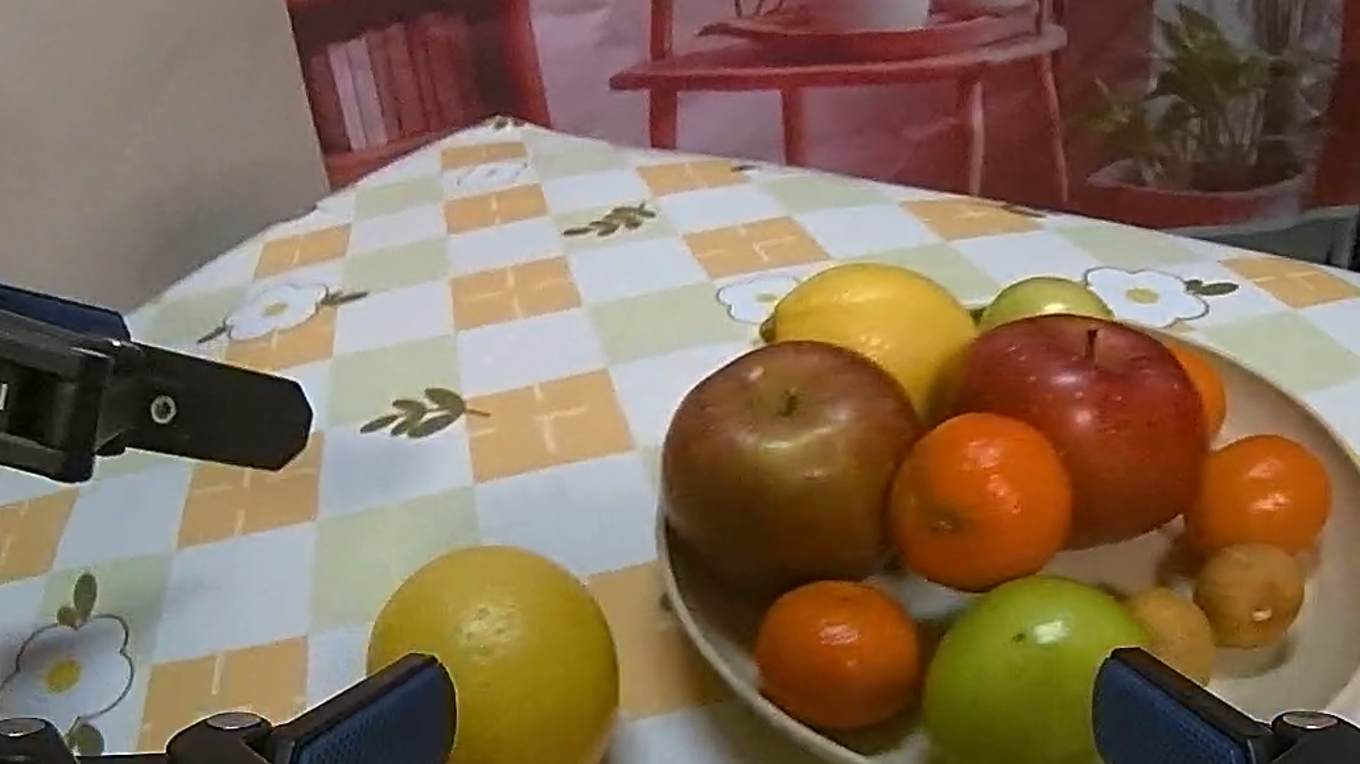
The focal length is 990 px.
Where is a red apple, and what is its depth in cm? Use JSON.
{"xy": [1122, 413], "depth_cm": 22.7}
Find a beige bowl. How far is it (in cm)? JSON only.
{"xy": [1343, 622], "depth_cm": 21.5}
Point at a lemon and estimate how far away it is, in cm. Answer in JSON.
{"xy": [522, 639], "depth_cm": 19.0}
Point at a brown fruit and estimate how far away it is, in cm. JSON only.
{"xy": [1248, 591], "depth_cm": 21.3}
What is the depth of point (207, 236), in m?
1.10
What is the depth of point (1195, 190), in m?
1.08
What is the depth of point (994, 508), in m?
0.20
